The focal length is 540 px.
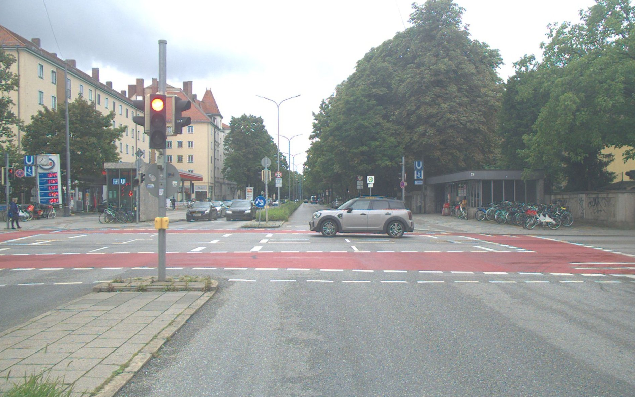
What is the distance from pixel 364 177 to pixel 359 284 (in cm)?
4468

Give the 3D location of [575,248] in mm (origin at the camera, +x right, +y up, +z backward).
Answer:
(8018, -1493, -16819)

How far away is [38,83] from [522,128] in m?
50.1

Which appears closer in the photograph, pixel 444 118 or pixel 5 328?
pixel 5 328

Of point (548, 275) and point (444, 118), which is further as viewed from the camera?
point (444, 118)

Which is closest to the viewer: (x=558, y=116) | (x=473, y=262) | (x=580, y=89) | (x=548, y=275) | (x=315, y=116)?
(x=548, y=275)

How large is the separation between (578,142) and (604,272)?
19.1m

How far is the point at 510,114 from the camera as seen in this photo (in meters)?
39.0

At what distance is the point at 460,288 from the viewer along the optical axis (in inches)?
376

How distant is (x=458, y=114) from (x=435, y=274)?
36.6 m

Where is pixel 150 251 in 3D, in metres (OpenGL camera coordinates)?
(-4.93, -1.50, -16.11)

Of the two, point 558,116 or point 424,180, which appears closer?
point 558,116

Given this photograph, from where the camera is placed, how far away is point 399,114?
5044 centimetres

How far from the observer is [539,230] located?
26.5m

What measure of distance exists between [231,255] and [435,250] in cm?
602

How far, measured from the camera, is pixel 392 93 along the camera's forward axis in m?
50.4

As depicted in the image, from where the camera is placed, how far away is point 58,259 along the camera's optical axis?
14.4 meters

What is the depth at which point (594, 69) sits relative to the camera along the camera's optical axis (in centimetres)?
2468

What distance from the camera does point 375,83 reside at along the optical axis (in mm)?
52064

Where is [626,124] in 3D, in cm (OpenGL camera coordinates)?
(1541, 350, -2699)

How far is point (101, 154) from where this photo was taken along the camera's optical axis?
4951 centimetres

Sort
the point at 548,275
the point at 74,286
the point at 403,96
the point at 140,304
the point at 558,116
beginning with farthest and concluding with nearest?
the point at 403,96 → the point at 558,116 → the point at 548,275 → the point at 74,286 → the point at 140,304

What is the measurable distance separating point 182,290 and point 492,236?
57.0ft
